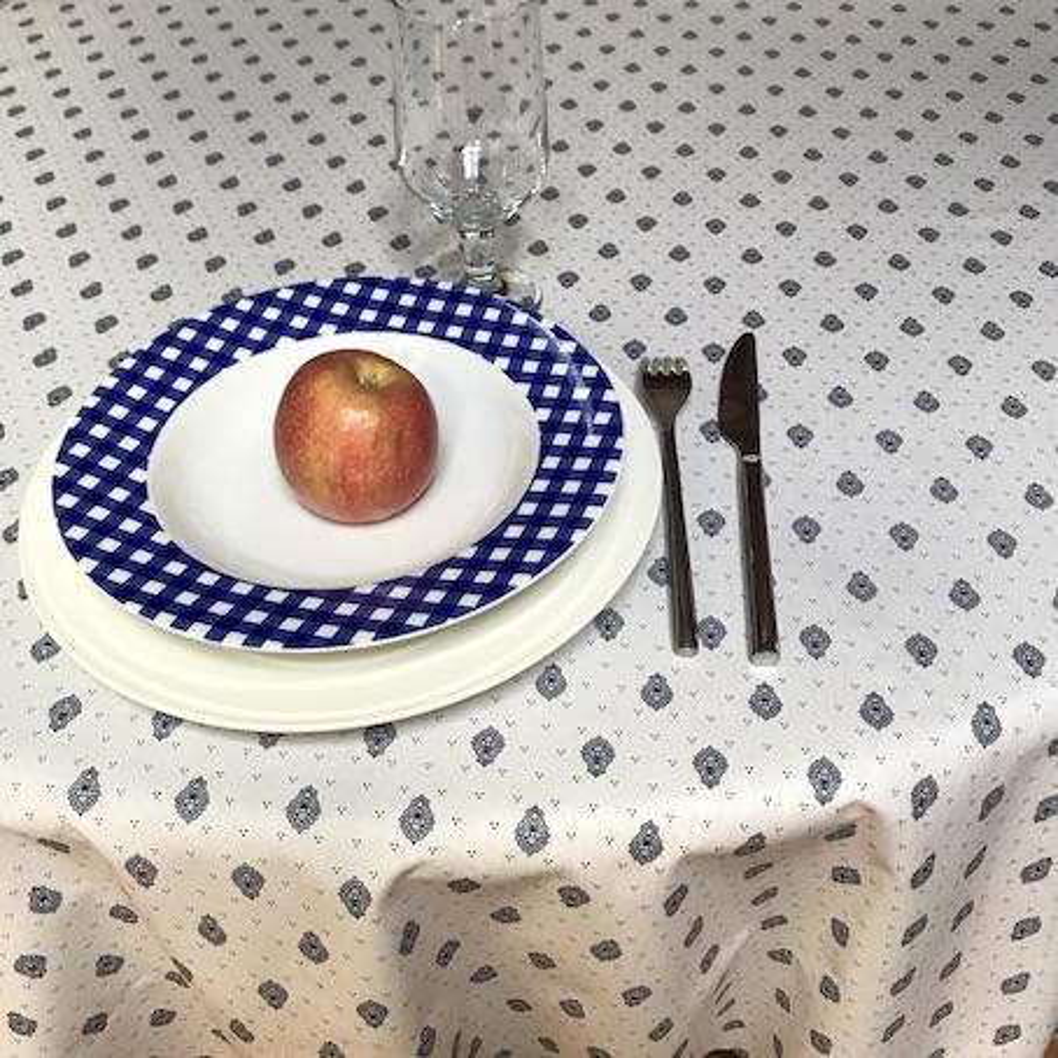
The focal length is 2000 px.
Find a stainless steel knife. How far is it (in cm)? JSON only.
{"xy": [751, 495], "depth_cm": 92.0}
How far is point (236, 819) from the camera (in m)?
0.815
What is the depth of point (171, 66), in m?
1.250
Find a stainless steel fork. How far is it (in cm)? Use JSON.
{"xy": [665, 411], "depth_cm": 96.2}
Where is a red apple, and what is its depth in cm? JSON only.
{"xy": [355, 436], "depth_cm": 87.3}
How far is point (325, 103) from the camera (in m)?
1.212
